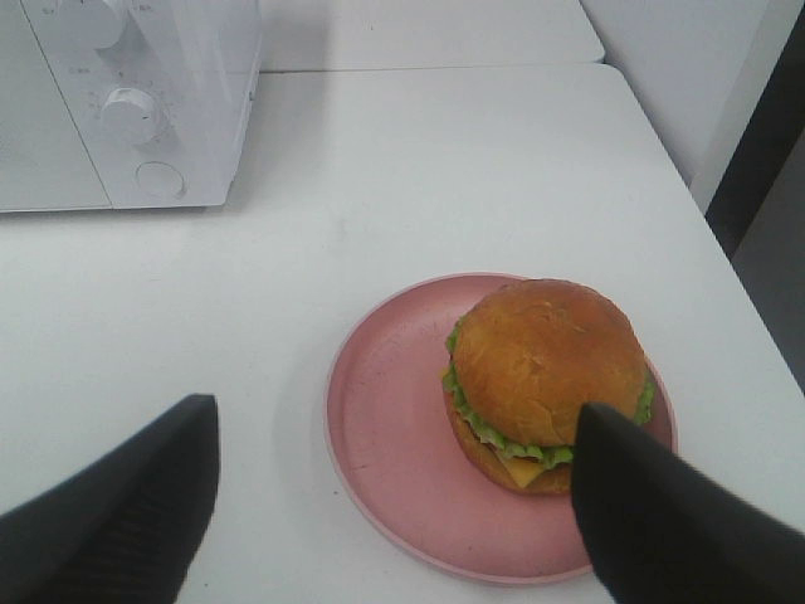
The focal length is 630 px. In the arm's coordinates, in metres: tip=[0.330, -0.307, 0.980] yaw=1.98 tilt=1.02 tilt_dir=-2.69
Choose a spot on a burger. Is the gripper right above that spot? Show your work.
Burger: at (544, 375)
Where the gripper would land: below the picture
Gap right in the picture ≈ 0.063 m
Gap up in the picture ≈ 0.105 m
Picture right, in the arm's axes = (cos(yaw), sin(yaw)) = (cos(1.98), sin(1.98)) = (-0.398, 0.917)
Picture up, in the arm's axes = (-sin(yaw), cos(yaw)) = (-0.917, -0.398)
Move = gap right * picture right + gap up * picture up = 0.063 * (-0.398, 0.917) + 0.105 * (-0.917, -0.398) = (-0.121, 0.016) m
New position = tip + move = (0.330, -0.307) + (-0.121, 0.016) = (0.209, -0.291) m
Distance to move = sqrt((-0.121)^2 + 0.016^2) = 0.122 m
Lined up (within 0.02 m)? 0.122 >= 0.02, so no
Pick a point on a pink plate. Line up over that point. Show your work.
Pink plate: at (391, 441)
Where the gripper would land: below the picture
Gap right in the picture ≈ -0.018 m
Gap up in the picture ≈ 0.111 m
Picture right, in the arm's axes = (cos(yaw), sin(yaw)) = (cos(1.98), sin(1.98)) = (-0.398, 0.917)
Picture up, in the arm's axes = (-sin(yaw), cos(yaw)) = (-0.917, -0.398)
Move = gap right * picture right + gap up * picture up = -0.018 * (-0.398, 0.917) + 0.111 * (-0.917, -0.398) = (-0.095, -0.061) m
New position = tip + move = (0.330, -0.307) + (-0.095, -0.061) = (0.235, -0.368) m
Distance to move = sqrt((-0.095)^2 + (-0.061)^2) = 0.113 m
Lined up before the move (within 0.02 m)? 0.113 >= 0.02, so no
